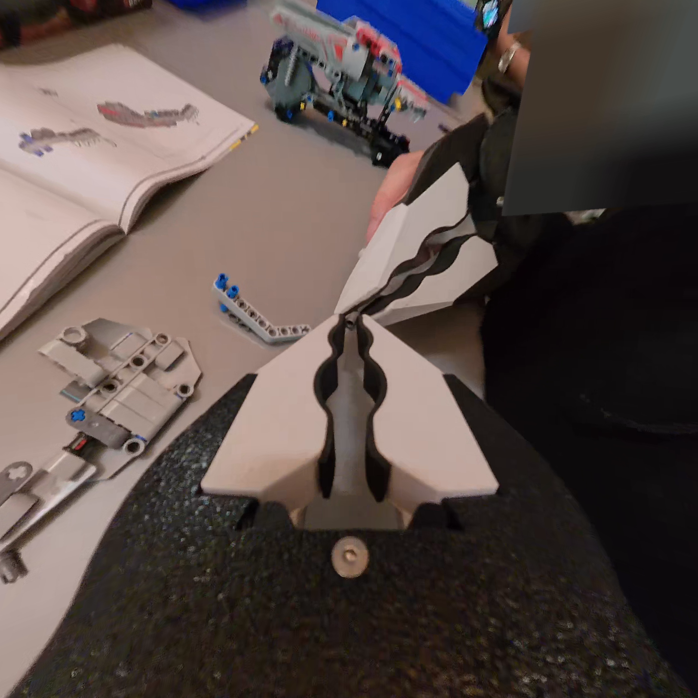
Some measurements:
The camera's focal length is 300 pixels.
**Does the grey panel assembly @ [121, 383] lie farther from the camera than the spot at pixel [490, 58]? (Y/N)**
N

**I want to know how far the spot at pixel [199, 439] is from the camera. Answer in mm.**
75 mm

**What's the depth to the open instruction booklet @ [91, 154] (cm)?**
18.4 cm

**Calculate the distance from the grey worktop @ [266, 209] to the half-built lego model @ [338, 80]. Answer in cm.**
16.7 cm

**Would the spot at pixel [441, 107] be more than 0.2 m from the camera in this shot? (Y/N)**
Y

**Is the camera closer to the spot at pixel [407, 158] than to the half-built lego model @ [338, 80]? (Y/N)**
Y

